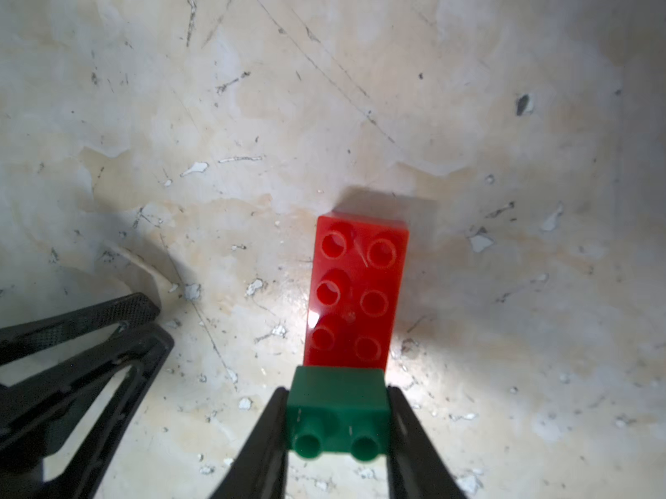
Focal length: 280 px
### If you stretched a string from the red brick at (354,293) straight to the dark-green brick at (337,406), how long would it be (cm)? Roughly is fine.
Estimated: 3 cm.

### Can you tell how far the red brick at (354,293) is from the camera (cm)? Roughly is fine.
Close to 9 cm.

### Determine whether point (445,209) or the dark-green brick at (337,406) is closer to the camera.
The nearer one is the dark-green brick at (337,406).

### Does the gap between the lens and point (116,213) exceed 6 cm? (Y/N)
Y

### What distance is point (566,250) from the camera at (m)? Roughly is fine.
About 0.10 m.

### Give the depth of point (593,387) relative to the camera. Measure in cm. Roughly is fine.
I'd estimate 11 cm.

